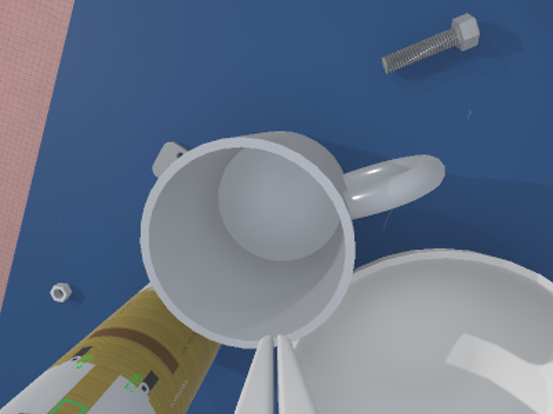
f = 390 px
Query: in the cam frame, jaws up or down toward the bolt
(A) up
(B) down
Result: A
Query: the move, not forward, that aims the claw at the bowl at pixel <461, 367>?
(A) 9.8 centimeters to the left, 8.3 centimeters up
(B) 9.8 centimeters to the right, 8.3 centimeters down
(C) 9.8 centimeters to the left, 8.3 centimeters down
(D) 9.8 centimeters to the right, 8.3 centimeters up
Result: B
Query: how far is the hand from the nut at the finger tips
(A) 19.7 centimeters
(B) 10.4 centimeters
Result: A
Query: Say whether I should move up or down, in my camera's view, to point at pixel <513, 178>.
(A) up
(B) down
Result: A
